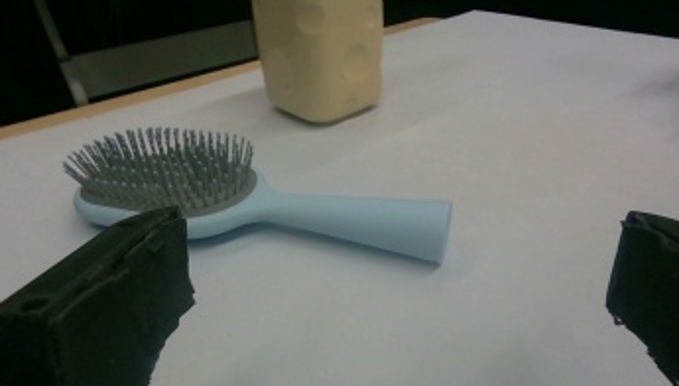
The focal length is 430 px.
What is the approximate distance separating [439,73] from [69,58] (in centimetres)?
150.9

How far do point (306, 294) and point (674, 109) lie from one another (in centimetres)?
36.0

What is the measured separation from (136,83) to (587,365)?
1.83 meters

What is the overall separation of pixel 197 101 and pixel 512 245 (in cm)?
32.5

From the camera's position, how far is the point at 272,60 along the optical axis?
0.35 meters

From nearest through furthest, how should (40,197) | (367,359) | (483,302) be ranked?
(367,359) < (483,302) < (40,197)

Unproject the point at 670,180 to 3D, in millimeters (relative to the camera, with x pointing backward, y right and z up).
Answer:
(-263, 212, 8)

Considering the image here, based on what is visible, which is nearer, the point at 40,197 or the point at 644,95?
the point at 40,197

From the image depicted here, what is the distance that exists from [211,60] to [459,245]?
1782 mm

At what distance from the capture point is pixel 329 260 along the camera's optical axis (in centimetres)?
21.7

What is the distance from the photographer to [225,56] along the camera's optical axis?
182.2 cm

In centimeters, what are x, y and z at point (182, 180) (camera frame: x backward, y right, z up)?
(-23.8, -8.6, 0.7)

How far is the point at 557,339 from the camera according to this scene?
0.17m

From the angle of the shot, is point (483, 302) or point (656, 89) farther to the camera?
point (656, 89)

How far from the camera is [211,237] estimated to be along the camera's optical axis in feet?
0.78

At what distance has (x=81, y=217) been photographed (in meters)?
0.26

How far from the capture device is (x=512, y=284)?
197 millimetres

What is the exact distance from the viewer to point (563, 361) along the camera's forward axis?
16.1 cm

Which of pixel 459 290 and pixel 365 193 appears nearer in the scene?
pixel 459 290

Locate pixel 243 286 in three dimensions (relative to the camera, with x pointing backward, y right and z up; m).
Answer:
(-0.205, -0.046, -0.045)

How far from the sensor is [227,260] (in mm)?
221

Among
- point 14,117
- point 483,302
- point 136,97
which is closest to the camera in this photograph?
point 483,302

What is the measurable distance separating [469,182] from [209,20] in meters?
1.78
